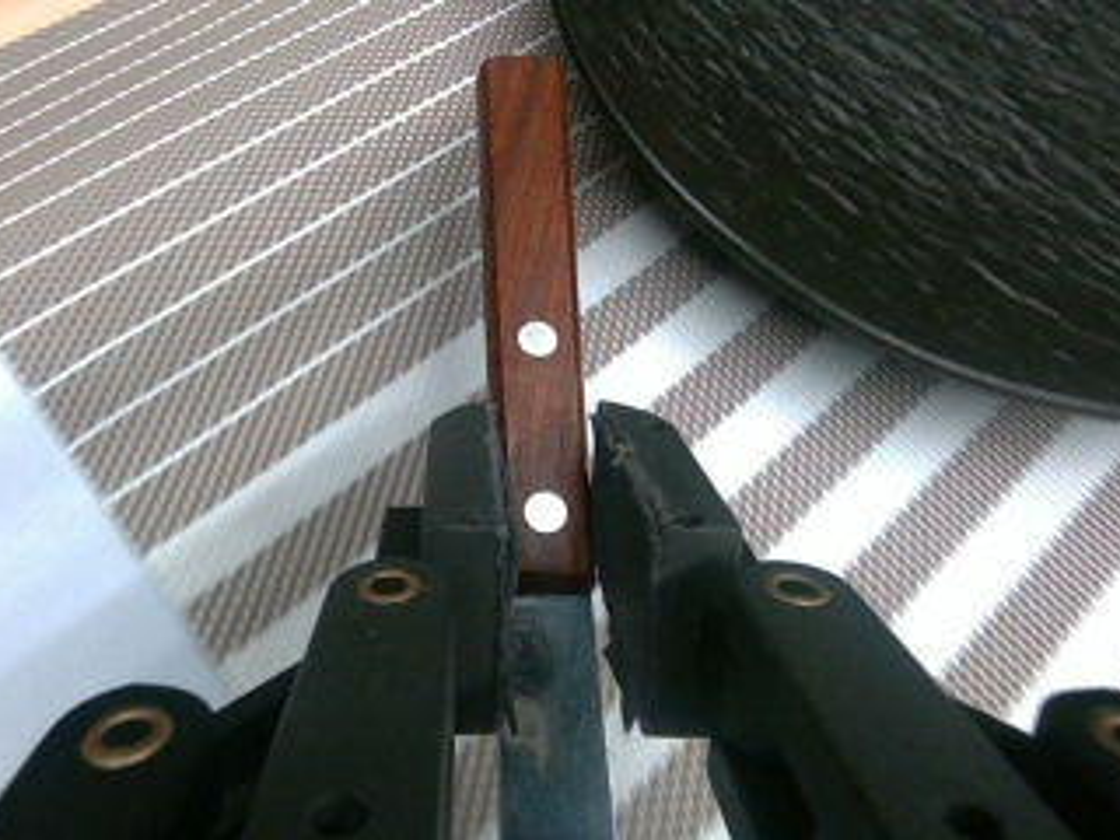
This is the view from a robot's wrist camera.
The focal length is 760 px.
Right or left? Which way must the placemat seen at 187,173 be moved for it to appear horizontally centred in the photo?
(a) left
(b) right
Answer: b
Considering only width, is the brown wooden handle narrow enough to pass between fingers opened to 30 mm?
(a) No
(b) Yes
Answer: b
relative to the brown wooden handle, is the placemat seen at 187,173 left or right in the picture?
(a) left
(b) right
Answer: a
